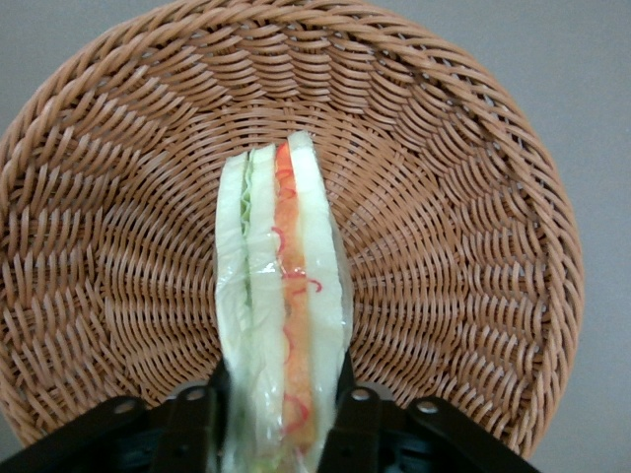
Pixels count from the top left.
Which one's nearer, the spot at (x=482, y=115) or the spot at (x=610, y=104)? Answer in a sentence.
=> Measured from the camera, the closer of the spot at (x=482, y=115) and the spot at (x=610, y=104) is the spot at (x=482, y=115).
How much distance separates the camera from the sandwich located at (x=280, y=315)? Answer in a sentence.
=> The distance between the lens and the sandwich located at (x=280, y=315) is 137 millimeters.
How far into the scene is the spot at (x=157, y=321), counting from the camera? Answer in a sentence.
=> The spot at (x=157, y=321) lies at roughly 227 millimeters from the camera.
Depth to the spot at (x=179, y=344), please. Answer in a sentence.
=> In camera coordinates, the spot at (x=179, y=344) has a depth of 229 millimeters.
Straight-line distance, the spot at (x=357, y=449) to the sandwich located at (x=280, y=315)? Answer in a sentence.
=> The real-world distance between the spot at (x=357, y=449) and the sandwich located at (x=280, y=315) is approximately 59 millimeters.
